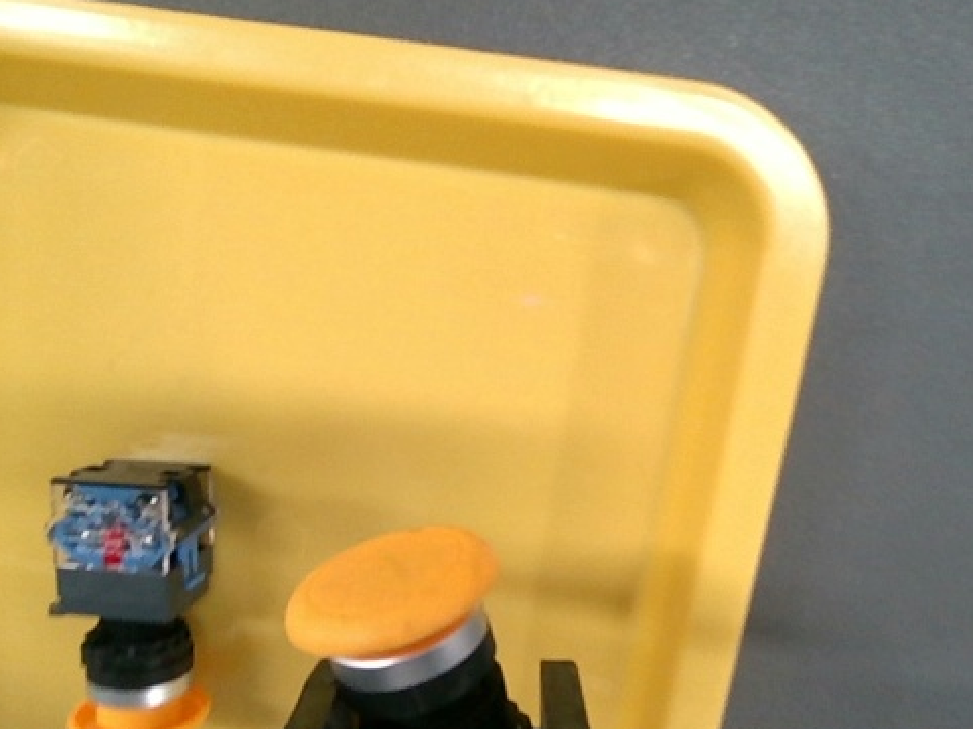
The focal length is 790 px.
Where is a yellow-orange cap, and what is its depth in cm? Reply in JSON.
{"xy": [402, 588], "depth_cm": 13.7}
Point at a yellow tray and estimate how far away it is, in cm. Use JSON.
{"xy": [406, 284], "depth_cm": 22.0}
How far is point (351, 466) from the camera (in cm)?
23.2
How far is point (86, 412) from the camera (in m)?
0.235
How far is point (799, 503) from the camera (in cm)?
22.5
